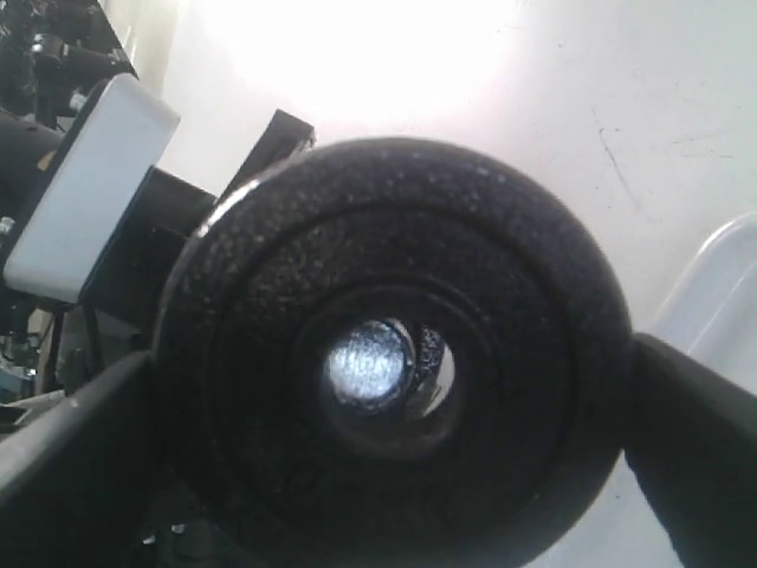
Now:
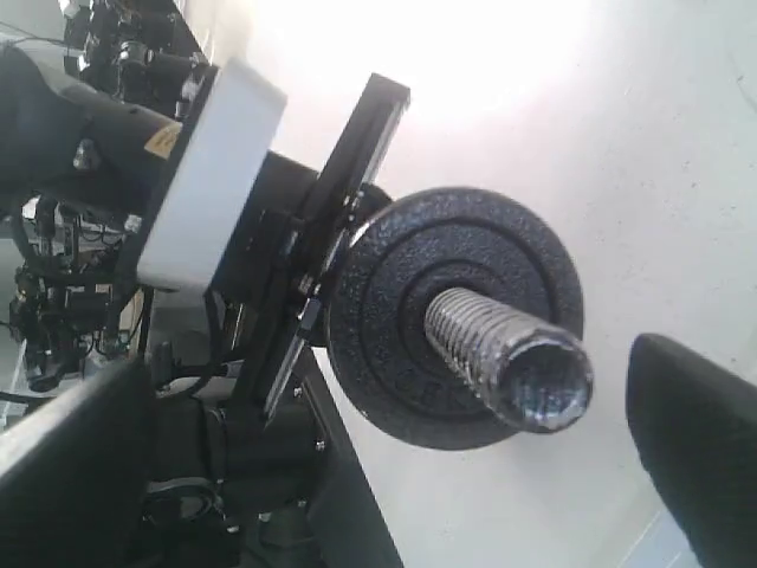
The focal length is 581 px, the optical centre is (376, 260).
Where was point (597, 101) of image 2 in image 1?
[488, 138]
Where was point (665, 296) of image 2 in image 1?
hidden
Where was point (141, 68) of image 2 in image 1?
[56, 62]
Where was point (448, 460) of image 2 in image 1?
hidden
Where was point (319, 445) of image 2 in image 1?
hidden
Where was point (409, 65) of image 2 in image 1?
[327, 87]
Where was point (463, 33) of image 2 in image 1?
[375, 62]
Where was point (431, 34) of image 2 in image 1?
[347, 60]
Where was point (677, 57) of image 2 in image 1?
[552, 106]
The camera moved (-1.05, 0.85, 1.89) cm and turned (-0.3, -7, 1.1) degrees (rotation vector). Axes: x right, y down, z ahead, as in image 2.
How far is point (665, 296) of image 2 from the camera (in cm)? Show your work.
In image 1: hidden, so can't triangulate
Estimated depth ≈ 24.0 cm
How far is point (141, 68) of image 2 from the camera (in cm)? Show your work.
In image 1: (56, 62)
Lens distortion: small
Without the rotation = (56, 62) rotated by (0.3, 7, -1.1) degrees = (139, 75)
Disparity in y = 75 − 68 = 7 px, too small to triangulate
Estimated depth ≈ 124.4 cm
